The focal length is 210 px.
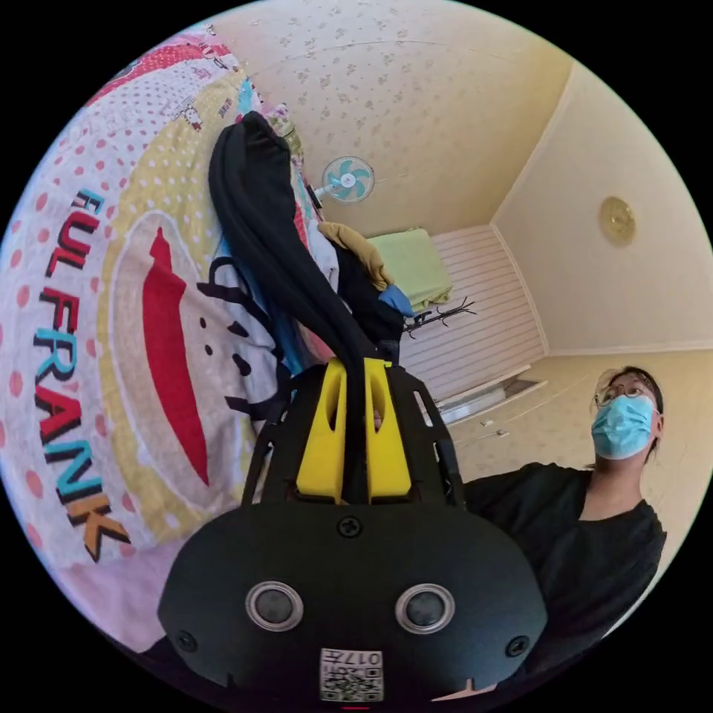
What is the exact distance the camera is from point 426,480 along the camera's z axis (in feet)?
0.20

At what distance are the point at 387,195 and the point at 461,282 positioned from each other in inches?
56.30

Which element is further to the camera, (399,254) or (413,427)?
(399,254)

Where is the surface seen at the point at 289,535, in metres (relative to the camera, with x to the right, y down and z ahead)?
(-0.019, 0.045, 0.043)

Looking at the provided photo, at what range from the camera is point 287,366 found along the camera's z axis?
206 mm

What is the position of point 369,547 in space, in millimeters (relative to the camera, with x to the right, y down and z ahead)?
(3, 46, 41)

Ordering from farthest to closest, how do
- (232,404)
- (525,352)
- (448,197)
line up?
1. (525,352)
2. (448,197)
3. (232,404)

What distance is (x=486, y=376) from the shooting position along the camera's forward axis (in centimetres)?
236.0

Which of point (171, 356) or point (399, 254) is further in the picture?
point (399, 254)

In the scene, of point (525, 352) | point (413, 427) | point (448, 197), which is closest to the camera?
point (413, 427)

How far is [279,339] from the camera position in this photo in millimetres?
207

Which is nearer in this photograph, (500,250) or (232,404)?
(232,404)

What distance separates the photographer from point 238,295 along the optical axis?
162 millimetres

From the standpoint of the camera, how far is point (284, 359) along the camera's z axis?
0.681 feet

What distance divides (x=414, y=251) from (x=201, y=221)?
96.62 inches

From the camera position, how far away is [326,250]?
62.5cm

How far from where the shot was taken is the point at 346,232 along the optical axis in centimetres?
65.2

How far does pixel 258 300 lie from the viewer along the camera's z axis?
191mm

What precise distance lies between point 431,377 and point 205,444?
8.268 feet

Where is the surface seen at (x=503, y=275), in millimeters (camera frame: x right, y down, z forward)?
(2005, -1248, 2353)

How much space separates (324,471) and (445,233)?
10.411 feet

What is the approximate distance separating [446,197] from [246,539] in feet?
8.77

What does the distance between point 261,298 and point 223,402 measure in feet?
0.41
